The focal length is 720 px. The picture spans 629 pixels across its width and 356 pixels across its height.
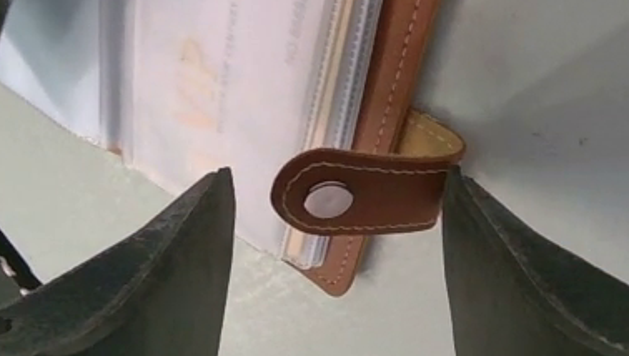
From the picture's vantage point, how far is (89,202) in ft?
0.839

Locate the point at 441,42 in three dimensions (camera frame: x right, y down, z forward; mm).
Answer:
(26, -28, 144)

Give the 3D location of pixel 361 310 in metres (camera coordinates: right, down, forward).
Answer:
(0.013, 0.036, 0.202)

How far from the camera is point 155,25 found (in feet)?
0.565

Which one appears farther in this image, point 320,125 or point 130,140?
point 130,140

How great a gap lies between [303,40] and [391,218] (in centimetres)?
4.1

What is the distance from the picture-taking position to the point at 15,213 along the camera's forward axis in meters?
0.293

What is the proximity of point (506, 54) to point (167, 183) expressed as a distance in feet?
0.344

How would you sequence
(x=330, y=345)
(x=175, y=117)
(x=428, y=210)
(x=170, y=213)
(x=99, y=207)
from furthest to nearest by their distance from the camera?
(x=99, y=207) → (x=330, y=345) → (x=175, y=117) → (x=428, y=210) → (x=170, y=213)

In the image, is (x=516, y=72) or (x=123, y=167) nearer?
(x=516, y=72)

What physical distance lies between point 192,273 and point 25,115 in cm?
16.9

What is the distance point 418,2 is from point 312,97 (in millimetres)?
33

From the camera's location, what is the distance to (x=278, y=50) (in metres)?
0.155

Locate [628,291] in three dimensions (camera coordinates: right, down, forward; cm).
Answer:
(3.8, 1.4, 8.7)

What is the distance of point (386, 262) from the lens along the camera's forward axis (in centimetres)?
18.7

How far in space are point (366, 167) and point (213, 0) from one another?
0.052 metres

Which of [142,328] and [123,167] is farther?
[123,167]

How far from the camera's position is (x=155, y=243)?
4.09 inches

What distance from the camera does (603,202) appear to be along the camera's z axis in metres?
0.143

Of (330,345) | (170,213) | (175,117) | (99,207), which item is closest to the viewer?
(170,213)

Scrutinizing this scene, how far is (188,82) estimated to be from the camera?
17.6 centimetres

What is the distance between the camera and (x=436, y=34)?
0.144 m
